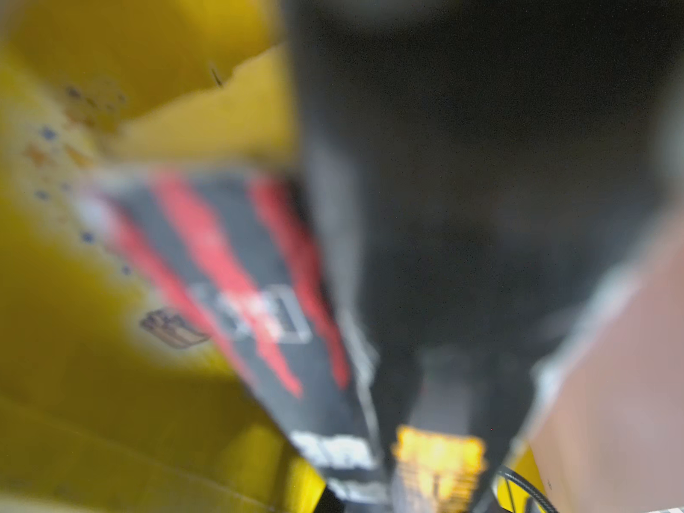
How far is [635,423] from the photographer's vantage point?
151 millimetres

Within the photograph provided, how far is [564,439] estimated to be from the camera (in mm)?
246

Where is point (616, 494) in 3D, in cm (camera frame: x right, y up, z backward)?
(20.4, -16.7, -17.8)

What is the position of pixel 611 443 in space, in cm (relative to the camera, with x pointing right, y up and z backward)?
(19.6, -12.7, -17.6)

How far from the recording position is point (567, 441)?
0.240 meters

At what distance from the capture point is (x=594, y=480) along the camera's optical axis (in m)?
0.203

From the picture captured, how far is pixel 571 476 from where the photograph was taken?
0.786 ft

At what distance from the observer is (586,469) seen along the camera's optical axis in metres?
0.213

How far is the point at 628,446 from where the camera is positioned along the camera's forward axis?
0.522ft

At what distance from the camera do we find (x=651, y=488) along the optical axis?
14.3 cm

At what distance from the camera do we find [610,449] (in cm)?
17.7
